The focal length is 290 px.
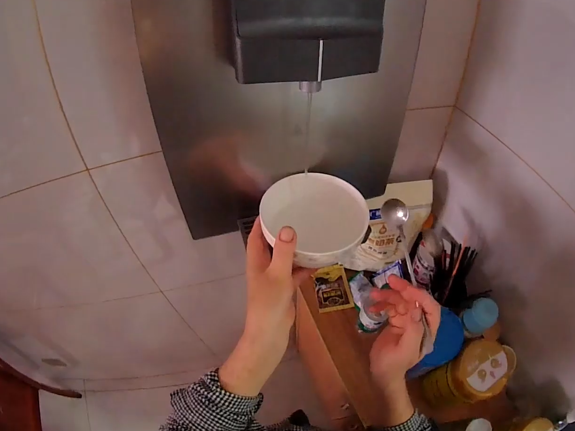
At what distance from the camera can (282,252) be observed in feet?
0.999

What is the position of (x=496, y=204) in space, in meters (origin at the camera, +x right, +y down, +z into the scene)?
(0.454, -0.010, 0.516)

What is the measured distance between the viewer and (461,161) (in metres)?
0.588

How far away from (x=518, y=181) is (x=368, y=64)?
459 millimetres

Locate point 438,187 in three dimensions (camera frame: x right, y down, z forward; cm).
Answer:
(39.8, -6.6, 69.3)

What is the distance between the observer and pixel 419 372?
1.580ft

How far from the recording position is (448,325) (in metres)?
0.494

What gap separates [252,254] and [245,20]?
24.7 cm

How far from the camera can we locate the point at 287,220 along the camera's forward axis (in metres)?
0.384

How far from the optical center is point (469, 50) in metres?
0.437

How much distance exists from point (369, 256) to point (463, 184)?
0.301m

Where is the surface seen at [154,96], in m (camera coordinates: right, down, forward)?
(-0.139, -0.119, 0.259)

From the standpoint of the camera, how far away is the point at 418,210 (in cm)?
62.3

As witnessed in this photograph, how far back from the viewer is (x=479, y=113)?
48.0 centimetres

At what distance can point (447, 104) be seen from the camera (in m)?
0.534
